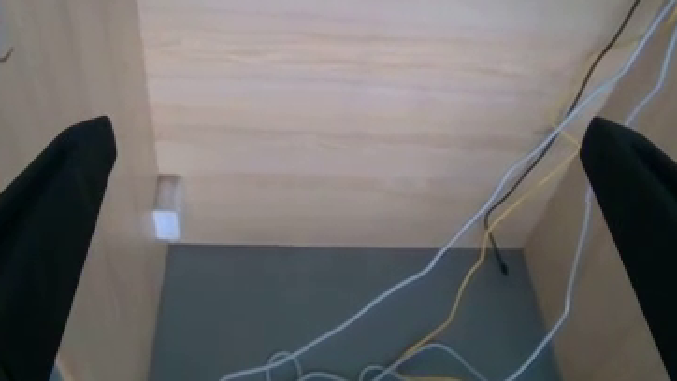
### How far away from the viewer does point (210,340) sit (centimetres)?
112.0 cm

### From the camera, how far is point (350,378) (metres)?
1.114 m

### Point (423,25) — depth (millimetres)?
890 mm

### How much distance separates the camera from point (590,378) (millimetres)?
1086 mm

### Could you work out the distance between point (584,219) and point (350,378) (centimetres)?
48.5 cm

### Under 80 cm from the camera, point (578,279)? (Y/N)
N

